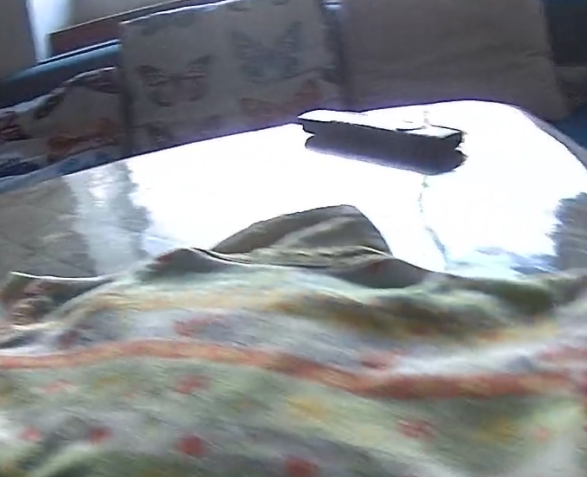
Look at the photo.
Where along the depth axis is the surface at x=435, y=440, counting from the camera? A rough figure will do. Reply in plain English. Close to 19 centimeters.
Where along the depth axis is the surface at x=159, y=300, counting from the camera? A rough figure will do. Reply in plain English. Close to 29 centimeters.
Where along the depth axis is the surface at x=434, y=363, counting from the camera? A rough figure will do. Reply in plain English. Close to 22 centimeters.
Where along the depth axis is the surface at x=272, y=156, counting from the camera? A rough figure will do. Reply in plain English. Close to 55 centimeters.
Where along the depth axis is the surface at x=475, y=334, counting from the camera? A rough figure will do. Reply in plain English. Close to 24 centimeters.
